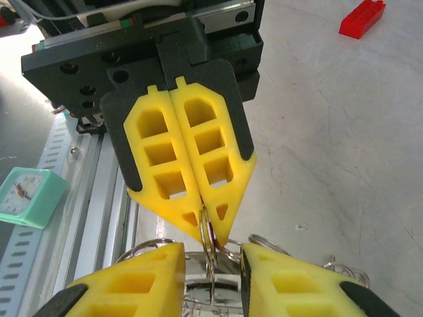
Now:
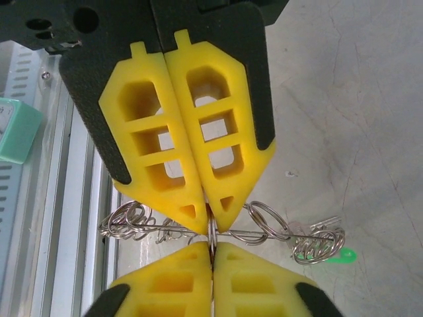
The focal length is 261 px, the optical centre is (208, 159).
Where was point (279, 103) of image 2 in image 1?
[282, 162]
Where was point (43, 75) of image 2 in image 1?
[72, 150]
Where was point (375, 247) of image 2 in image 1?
[406, 304]
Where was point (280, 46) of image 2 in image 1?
[278, 115]
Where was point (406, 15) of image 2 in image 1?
[383, 85]
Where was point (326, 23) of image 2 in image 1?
[315, 94]
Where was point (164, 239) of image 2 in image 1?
hidden
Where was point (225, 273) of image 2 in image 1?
on the gripper
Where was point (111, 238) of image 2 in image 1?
hidden
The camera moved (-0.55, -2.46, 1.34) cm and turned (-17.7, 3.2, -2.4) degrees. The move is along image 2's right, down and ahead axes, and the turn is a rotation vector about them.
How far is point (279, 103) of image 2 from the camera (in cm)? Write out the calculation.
Match in image 1: (282, 162)
Lens distortion: small
Without the rotation = (282, 162) rotated by (17.7, -3.2, 2.4) degrees = (271, 83)
Shift in y = 83 - 103 = -20 px
Pixels from centre = 83 - 159 = -76 px
Depth = (focal length * move down - pixels from centre * move ahead) / shift = (261 * (-2.46) - (-76) * 1.34) / (-20) = (-642.06 - (-101.84)) / (-20) = -540.22 / (-20) = 27.0 cm
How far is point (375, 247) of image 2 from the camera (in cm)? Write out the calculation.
Match in image 1: (406, 304)
Lens distortion: small
Without the rotation = (406, 304) rotated by (17.7, -3.2, 2.4) degrees = (360, 215)
Shift in y = 215 - 247 = -32 px
Pixels from centre = 215 - 159 = 56 px
Depth = (focal length * move down - pixels from centre * move ahead) / shift = (261 * (-2.46) - 56 * 1.34) / (-32) = (-642.06 - 75.04) / (-32) = -717.1 / (-32) = 22.4 cm
